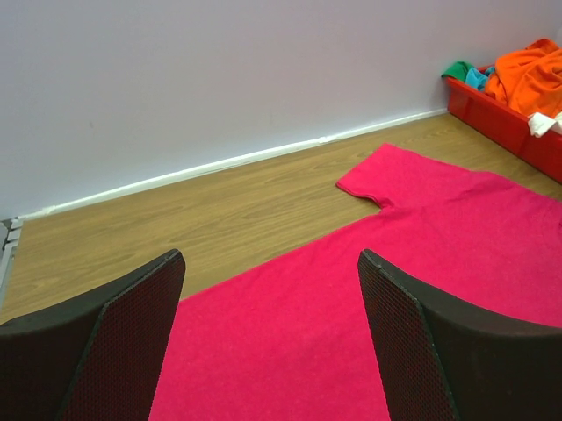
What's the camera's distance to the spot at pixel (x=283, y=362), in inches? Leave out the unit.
15.3
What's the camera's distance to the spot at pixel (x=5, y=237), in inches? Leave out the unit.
23.1
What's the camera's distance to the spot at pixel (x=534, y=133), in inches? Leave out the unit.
21.2
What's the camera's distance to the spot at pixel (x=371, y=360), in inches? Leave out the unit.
15.2
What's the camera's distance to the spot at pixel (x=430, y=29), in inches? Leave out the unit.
25.7
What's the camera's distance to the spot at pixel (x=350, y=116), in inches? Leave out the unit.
28.3
